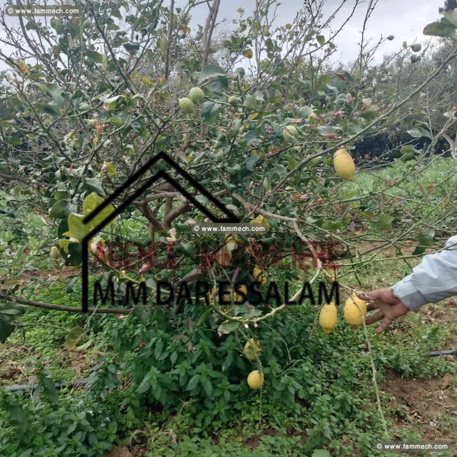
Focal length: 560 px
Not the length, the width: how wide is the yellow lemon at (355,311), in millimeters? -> 62
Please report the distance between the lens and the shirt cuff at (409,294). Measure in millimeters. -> 1883
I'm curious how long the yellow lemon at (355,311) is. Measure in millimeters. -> 89
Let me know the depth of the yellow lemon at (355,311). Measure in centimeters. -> 156
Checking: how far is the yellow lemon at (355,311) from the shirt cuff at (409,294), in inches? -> 16
